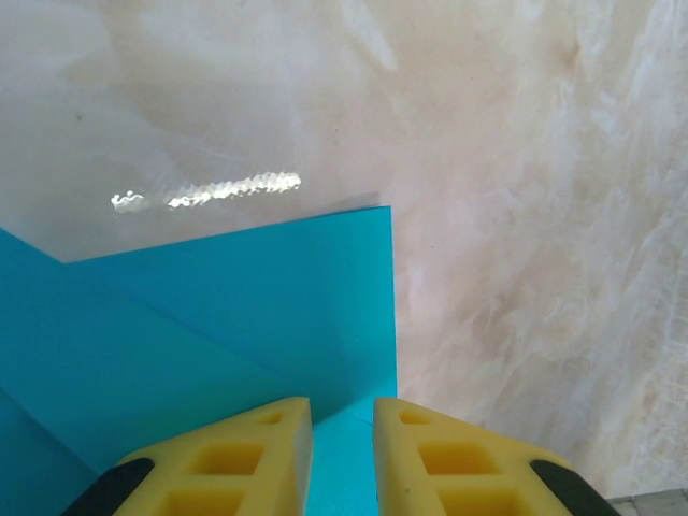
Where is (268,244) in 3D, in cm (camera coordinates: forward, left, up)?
(8.0, 1.3, 0.3)

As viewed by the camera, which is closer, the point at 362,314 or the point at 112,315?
the point at 112,315

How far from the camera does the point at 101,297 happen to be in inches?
2.53

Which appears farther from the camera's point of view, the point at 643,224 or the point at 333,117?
the point at 643,224

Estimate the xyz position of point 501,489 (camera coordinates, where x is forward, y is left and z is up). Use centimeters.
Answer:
(5.7, -2.2, -3.1)

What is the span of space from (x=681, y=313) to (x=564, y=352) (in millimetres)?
150

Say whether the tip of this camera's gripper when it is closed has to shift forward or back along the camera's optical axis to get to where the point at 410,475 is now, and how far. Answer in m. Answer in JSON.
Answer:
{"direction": "back", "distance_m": 0.034}

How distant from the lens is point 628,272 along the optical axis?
7.70 inches

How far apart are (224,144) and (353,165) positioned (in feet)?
0.095

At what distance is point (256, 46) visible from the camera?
7.3cm

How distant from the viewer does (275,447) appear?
2.65 inches

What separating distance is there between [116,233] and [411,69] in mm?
71

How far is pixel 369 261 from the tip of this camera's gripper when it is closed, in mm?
35

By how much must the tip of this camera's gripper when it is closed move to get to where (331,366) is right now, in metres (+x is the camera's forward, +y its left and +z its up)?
(0.001, 0.002, 0.011)

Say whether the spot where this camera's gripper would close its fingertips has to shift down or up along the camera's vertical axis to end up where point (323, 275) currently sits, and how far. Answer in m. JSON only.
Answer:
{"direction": "up", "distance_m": 0.031}

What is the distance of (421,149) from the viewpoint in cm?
10.2

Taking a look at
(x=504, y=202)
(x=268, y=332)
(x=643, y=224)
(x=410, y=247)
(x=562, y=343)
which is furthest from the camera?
(x=643, y=224)

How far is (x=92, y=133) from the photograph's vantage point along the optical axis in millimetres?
60

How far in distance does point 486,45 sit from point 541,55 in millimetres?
28

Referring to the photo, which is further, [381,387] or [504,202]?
[504,202]

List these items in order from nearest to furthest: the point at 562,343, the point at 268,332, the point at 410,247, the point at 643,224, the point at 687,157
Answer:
the point at 268,332, the point at 410,247, the point at 562,343, the point at 643,224, the point at 687,157

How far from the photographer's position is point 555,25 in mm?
128

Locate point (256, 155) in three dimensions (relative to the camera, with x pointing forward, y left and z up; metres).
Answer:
(0.077, 0.015, 0.019)

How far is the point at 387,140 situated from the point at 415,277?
3.5cm

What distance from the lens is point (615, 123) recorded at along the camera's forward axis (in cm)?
16.3

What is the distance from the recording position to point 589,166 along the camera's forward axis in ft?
0.510

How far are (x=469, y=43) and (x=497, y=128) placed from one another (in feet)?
0.081
